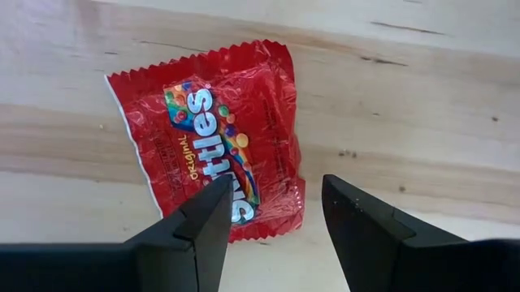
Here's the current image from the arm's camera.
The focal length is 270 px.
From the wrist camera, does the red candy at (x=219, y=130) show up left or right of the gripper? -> Left
